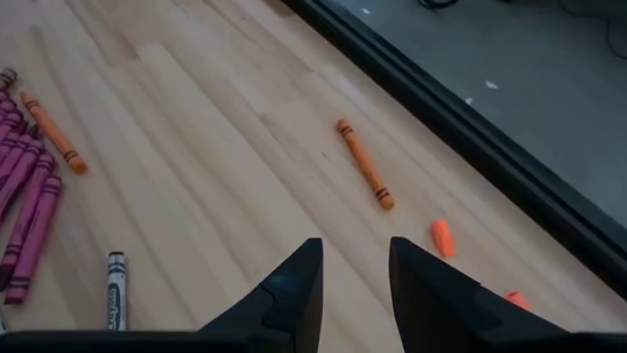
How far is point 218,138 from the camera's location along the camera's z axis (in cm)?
28.3

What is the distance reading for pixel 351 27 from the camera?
352 mm

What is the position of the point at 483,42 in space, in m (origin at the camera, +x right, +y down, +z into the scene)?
(0.817, -0.645, 1.818)

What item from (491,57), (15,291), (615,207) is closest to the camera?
(15,291)

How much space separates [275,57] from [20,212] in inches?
8.82

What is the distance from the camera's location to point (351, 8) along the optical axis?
186.4 cm

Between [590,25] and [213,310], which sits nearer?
[213,310]

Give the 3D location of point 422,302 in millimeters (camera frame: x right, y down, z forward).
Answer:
(23, 26, 77)

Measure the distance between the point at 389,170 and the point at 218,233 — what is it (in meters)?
0.131

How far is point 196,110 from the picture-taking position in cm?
29.8

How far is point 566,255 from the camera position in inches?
9.92

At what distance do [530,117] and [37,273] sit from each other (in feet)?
5.681

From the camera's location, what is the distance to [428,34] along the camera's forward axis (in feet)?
5.927

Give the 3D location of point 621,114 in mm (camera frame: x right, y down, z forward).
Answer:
(1348, -270, 1621)

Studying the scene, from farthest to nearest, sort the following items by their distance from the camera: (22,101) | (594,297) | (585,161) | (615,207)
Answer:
(585,161)
(615,207)
(22,101)
(594,297)

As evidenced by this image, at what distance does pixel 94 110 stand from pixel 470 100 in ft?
5.060

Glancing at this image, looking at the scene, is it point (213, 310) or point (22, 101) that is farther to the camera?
point (22, 101)

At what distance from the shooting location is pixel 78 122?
0.279 meters

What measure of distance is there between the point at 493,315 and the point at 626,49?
252.4cm

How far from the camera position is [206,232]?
0.781 feet

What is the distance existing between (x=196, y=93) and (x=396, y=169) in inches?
6.69

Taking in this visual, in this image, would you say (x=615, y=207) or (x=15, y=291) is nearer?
(x=15, y=291)

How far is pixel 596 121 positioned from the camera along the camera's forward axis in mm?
1578
